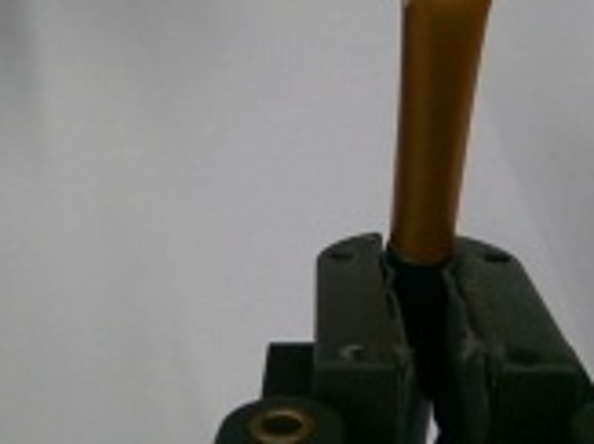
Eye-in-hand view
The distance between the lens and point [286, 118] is 29 cm.
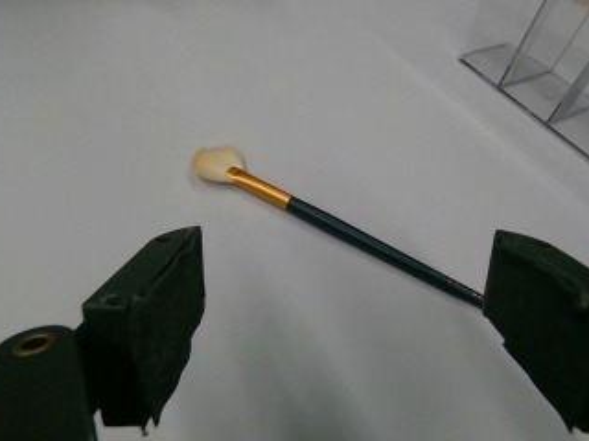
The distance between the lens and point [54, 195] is 19 cm.
